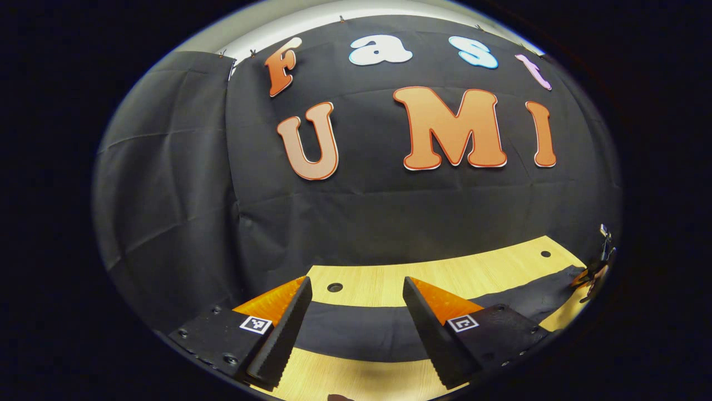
How far does the surface at [264, 122] lie from the point of view of this shot? Tell me briefly.

It's about 70.6 centimeters away.

Tell me which of the surface at [464, 260] and the surface at [303, 263] sits nearer to the lens. Tell me briefly.

I'd say the surface at [464, 260].

Would you say the surface at [374, 293] lies more than 100 centimeters from where the camera is? Write 1 for yes and 0 for no.

0

What is the distance between the camera and the surface at [232, 235]? Tell me briefly.

It's about 71.0 centimeters away.

Estimate the camera's range to the surface at [337, 160]. Tell me briefly.

About 65.7 centimeters from the camera.

Quick one: depth of the surface at [267, 170]? Tell me briefly.

Roughly 74.3 centimeters.

